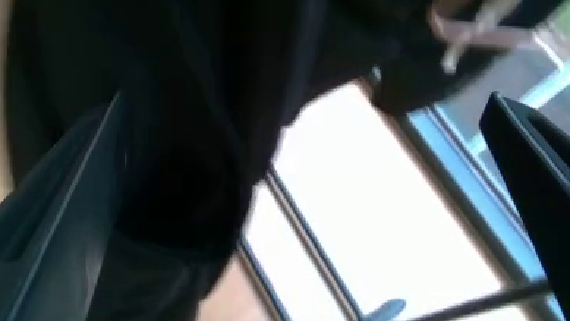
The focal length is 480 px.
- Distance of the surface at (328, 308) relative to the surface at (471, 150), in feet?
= 1.9
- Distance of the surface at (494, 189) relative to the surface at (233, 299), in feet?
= 2.5
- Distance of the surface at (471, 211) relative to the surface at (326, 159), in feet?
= 1.4
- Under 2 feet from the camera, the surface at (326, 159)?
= no
